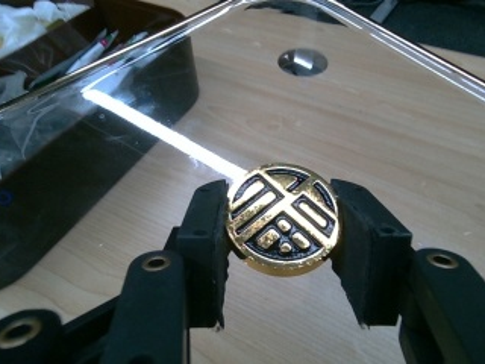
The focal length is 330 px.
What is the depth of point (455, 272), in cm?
6.4
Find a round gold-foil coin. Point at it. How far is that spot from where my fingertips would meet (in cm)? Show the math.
Where the fingertips would meet: pixel (275, 201), depth ≈ 11.2 cm
Round gold-foil coin: pixel (282, 214), depth ≈ 9.0 cm
Ahead = object depth − fingertip depth = 9.0 − 11.2 = -2.2 cm
Right of the fingertips ≈ 0.0 cm
Down from the fingertips ≈ 0.2 cm
Distance = √(ahead² + right² + down²) = √((-2.2)² + 0.0² + 0.2²) = 2.2 cm
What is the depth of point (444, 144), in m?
0.259
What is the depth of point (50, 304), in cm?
19.2
